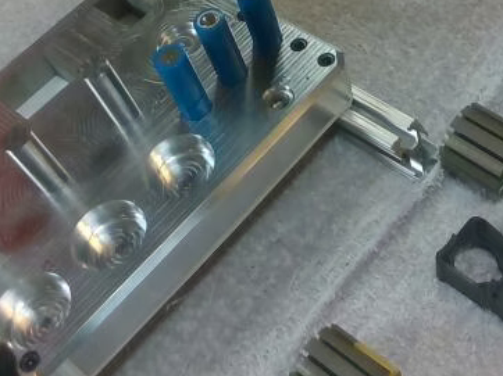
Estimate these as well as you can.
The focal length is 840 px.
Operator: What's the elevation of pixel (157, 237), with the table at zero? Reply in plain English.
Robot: Measured up from the table, pixel (157, 237) is at 5.2 cm.
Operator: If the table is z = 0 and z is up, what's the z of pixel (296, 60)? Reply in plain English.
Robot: Relative to the table, the height of pixel (296, 60) is 5.5 cm.
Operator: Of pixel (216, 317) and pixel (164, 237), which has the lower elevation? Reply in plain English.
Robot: Of pixel (216, 317) and pixel (164, 237), pixel (216, 317) is lower.
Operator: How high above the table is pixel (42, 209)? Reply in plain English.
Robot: Pixel (42, 209) is 5.2 cm above the table.
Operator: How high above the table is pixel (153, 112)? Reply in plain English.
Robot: Pixel (153, 112) is 5.4 cm above the table.
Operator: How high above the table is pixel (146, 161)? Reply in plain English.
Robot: Relative to the table, the height of pixel (146, 161) is 5.3 cm.
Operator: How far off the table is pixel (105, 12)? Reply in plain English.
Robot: Measured up from the table, pixel (105, 12) is at 5.0 cm.
